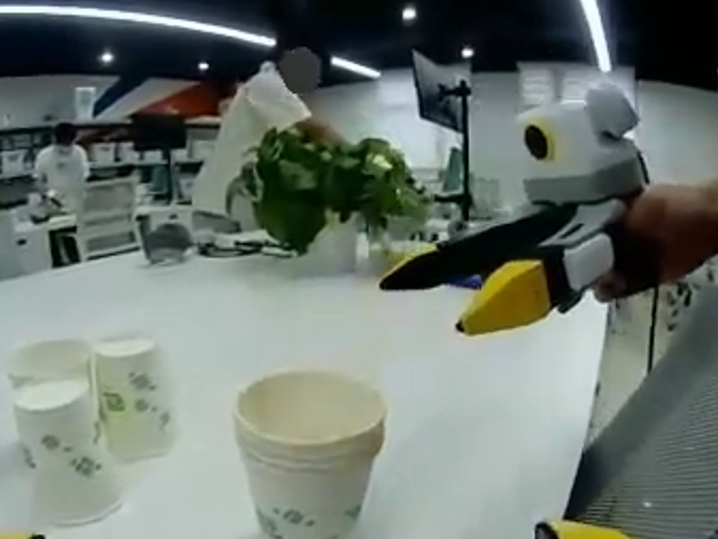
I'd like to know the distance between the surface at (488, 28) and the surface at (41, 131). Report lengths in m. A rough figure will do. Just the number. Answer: 5.4
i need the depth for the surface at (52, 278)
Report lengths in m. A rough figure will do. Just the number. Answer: 0.9
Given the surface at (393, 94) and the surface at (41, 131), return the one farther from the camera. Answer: surface at (393, 94)
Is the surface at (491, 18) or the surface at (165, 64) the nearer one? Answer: surface at (491, 18)
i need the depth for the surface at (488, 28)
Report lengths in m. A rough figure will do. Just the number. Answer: 4.7
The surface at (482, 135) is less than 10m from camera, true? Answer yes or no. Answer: Yes
